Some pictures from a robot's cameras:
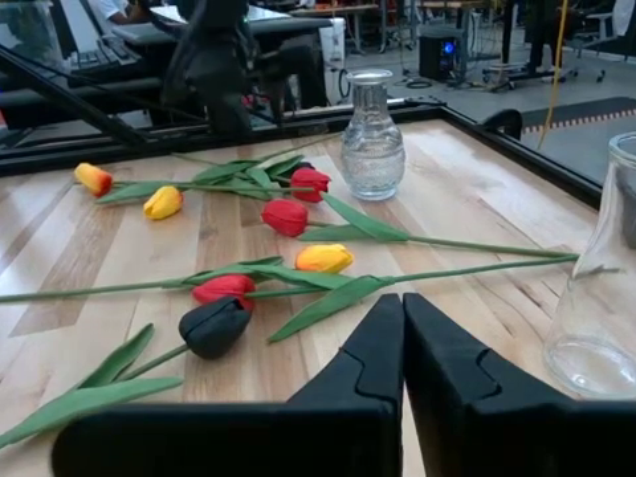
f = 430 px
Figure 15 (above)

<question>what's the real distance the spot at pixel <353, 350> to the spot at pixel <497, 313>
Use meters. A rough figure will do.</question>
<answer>~0.27m</answer>
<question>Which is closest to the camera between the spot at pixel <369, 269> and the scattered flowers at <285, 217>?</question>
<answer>The spot at pixel <369, 269> is closer.</answer>
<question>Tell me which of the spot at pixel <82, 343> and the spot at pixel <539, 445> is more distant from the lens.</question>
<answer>The spot at pixel <82, 343> is further.</answer>
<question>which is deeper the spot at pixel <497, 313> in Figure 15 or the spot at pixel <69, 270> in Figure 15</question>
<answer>The spot at pixel <69, 270> in Figure 15 is the more distant one.</answer>
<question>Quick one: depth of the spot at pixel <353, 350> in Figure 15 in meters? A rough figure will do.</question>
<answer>The depth is 0.07m.</answer>
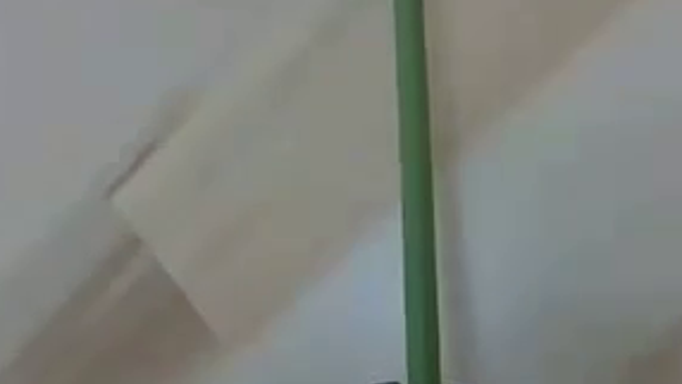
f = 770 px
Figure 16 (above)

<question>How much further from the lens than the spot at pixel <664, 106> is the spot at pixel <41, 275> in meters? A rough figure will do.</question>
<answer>Depth difference is 0.02m.</answer>
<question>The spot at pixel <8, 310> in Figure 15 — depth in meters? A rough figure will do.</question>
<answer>Somewhere near 0.38m.</answer>
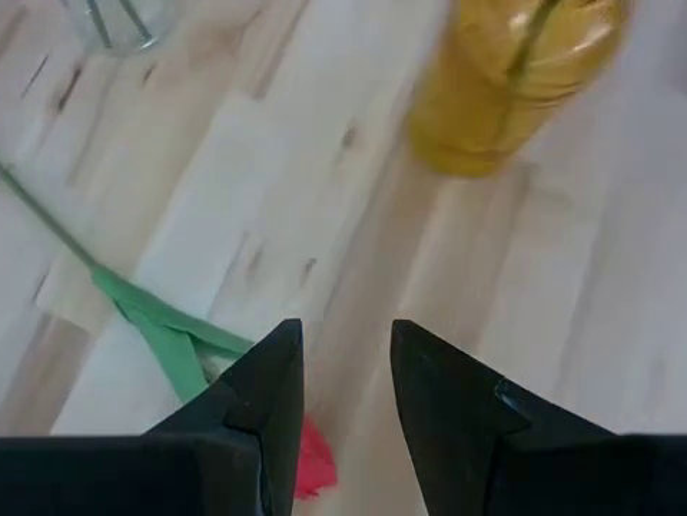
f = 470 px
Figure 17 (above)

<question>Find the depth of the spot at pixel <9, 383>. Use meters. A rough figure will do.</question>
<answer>It's about 0.21m away.</answer>
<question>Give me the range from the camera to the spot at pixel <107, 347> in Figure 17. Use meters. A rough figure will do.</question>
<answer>Estimated at 0.22m.</answer>
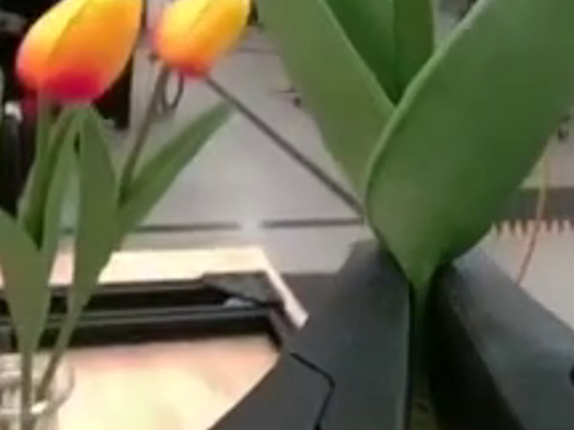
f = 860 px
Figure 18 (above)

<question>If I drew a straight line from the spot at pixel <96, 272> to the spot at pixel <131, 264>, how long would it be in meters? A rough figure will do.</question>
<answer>Somewhere around 0.43m.</answer>
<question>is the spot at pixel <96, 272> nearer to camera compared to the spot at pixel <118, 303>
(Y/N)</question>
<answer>Y</answer>
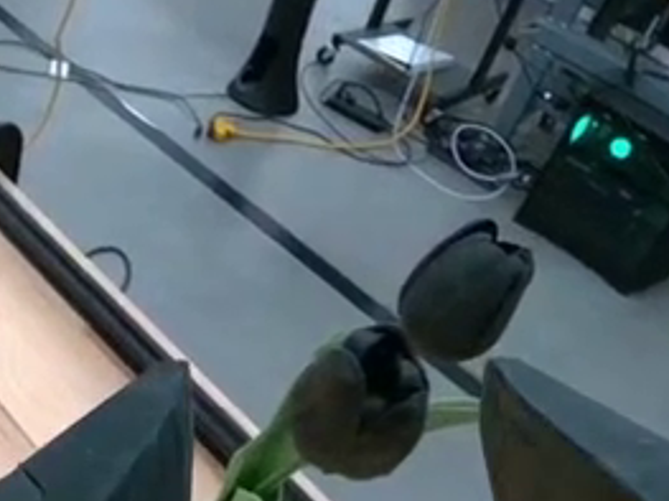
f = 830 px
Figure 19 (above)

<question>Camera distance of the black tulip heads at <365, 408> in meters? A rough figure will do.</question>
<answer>0.19m from the camera.</answer>
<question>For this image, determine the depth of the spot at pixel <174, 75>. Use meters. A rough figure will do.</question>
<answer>Close to 2.92m.</answer>
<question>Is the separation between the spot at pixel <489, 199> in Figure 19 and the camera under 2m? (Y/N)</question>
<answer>N</answer>
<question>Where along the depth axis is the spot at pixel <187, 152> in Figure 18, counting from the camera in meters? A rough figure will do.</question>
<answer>Somewhere near 0.38m.</answer>
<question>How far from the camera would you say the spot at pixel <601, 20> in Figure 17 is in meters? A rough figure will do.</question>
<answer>Estimated at 0.17m.</answer>
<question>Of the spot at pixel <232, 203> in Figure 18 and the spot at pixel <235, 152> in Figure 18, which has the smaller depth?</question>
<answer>The spot at pixel <232, 203> in Figure 18, it seems.</answer>
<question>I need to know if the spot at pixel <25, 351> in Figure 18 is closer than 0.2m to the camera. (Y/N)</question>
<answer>N</answer>
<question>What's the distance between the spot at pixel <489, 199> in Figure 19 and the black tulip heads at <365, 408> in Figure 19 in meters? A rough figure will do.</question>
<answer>Just about 2.90m.</answer>
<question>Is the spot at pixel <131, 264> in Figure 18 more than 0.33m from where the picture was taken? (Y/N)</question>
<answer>Y</answer>
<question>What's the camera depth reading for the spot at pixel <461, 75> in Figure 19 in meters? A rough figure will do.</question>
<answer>Its depth is about 3.62m.</answer>
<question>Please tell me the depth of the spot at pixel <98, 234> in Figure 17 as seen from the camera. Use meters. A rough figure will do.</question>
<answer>Roughly 0.23m from the viewpoint.</answer>
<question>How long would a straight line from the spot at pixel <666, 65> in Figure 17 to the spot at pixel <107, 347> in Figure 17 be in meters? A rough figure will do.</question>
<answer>About 0.35m.</answer>
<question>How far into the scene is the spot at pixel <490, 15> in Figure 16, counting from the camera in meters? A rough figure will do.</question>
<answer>The spot at pixel <490, 15> in Figure 16 sits about 0.13m away.</answer>
